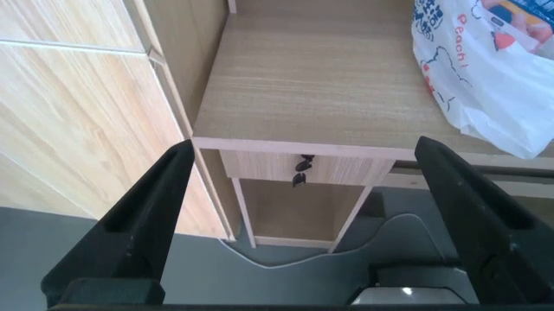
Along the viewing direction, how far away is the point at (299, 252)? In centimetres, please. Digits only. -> 101.5
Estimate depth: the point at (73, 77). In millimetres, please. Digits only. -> 391
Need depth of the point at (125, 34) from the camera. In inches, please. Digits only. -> 12.8
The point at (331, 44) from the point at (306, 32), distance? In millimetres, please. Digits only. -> 57
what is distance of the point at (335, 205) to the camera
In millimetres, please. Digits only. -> 937
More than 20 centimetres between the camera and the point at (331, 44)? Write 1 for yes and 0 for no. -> 1
